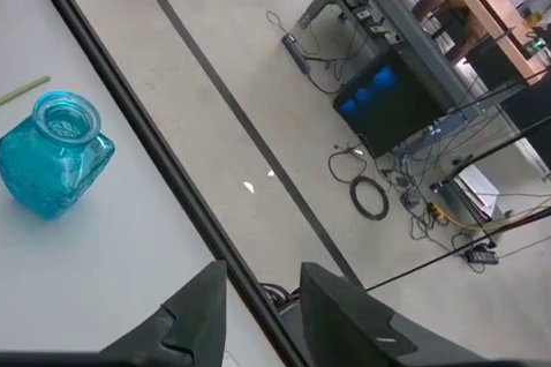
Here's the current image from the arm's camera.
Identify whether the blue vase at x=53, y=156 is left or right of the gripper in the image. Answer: left
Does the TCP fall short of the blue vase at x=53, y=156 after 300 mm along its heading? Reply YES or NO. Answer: NO
